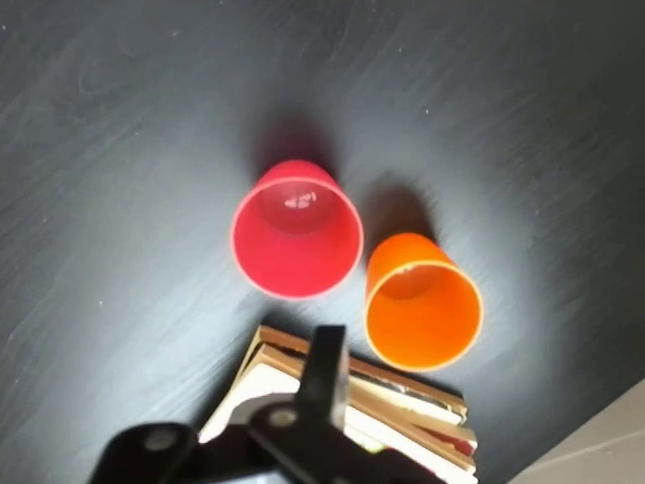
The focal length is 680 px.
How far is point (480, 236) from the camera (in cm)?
50.5
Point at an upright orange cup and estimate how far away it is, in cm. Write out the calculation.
Location: (424, 315)
Opposite edges: (423, 235), (423, 371)
Size in pixels = 371 - 235 = 136 px
Actual size ~ 9.4 cm
Distance = focal length * actual size / size in pixels = 680 * 9.4 / 136 = 47.0 cm
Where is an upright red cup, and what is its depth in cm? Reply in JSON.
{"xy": [295, 240], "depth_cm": 47.4}
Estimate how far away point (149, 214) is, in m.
0.47
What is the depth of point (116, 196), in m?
0.46
